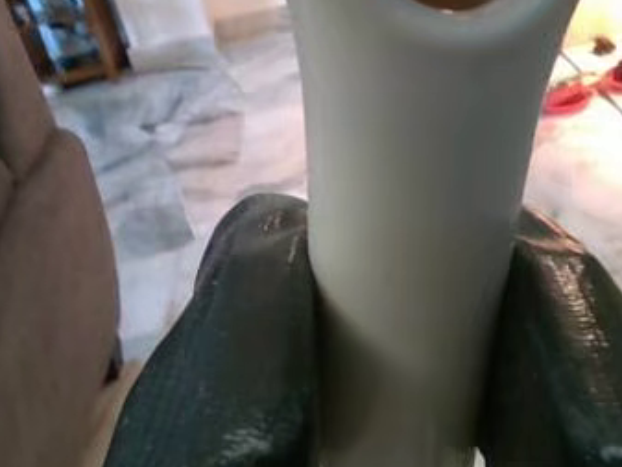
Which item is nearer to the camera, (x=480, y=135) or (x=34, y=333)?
(x=480, y=135)

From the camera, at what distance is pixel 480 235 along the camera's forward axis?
6.7cm

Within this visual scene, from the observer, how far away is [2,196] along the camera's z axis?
37.19 inches

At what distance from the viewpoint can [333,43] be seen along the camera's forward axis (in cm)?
6.0

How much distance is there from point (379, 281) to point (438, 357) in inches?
0.43

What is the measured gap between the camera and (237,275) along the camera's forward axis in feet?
0.237

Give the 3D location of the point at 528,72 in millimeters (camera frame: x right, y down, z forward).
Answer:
(18, -13, 61)

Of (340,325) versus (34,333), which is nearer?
(340,325)

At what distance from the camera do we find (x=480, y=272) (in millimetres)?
69

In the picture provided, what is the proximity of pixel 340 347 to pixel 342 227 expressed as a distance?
1.4 centimetres

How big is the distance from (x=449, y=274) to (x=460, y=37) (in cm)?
2.2

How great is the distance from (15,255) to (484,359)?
93.7 cm

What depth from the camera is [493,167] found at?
64 millimetres

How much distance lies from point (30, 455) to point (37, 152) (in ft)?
1.348

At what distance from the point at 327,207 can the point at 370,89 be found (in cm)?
1.3

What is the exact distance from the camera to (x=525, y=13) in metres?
0.059

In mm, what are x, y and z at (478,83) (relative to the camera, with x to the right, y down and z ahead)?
(14, -12, 59)

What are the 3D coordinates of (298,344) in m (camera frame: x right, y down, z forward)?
(-0.001, 0.010, 0.067)

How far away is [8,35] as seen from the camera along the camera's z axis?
1.042 meters

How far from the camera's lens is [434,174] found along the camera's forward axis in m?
0.063
